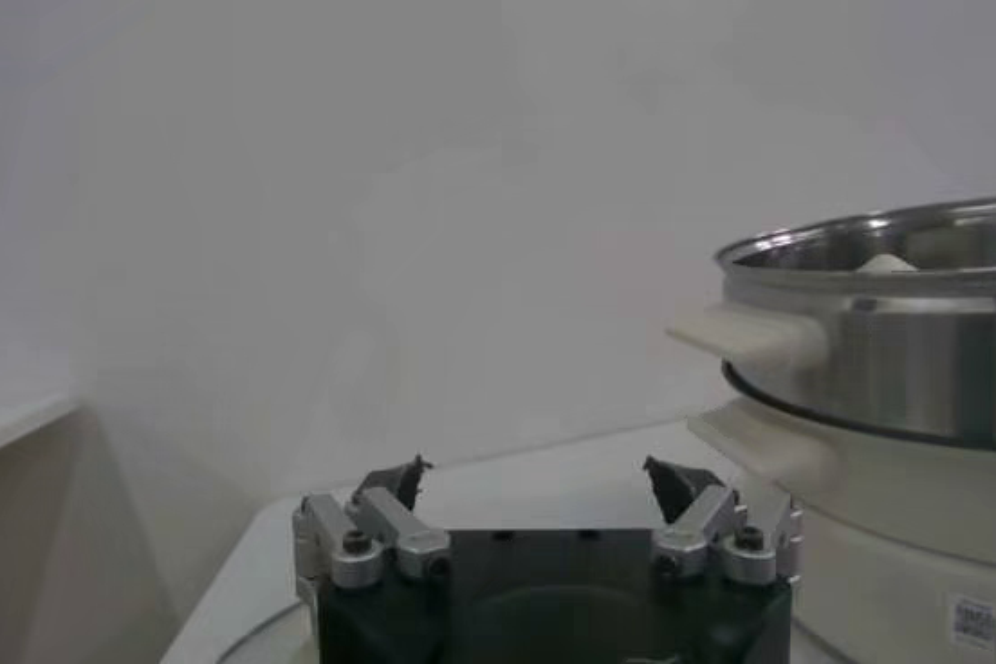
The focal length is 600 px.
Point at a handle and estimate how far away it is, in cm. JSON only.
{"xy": [756, 338], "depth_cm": 27.9}
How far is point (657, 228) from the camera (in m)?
0.653
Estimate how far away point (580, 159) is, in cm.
62.9
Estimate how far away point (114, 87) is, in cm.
57.5
